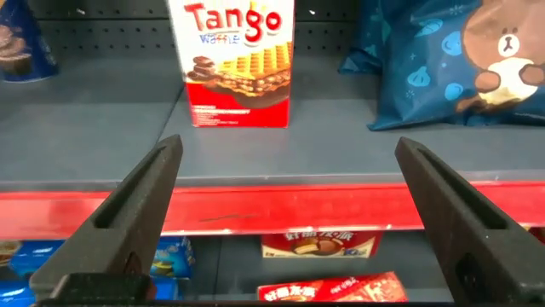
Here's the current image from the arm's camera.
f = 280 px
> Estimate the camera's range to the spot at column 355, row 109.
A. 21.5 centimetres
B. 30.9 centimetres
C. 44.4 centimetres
B.
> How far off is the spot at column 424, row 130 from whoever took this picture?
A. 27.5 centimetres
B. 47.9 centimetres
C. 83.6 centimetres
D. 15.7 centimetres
A.
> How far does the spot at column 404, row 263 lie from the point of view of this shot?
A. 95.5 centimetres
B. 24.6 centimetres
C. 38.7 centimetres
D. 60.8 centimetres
D.
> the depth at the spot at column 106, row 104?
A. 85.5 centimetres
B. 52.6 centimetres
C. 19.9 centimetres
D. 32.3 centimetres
D.
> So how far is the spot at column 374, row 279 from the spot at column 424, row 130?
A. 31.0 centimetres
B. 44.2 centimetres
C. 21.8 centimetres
A.
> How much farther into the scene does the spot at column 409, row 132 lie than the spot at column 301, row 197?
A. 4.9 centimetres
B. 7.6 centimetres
A.
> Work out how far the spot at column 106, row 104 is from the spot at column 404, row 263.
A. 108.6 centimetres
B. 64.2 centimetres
B.
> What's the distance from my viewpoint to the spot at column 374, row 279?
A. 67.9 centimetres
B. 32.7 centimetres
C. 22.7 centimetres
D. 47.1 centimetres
D.
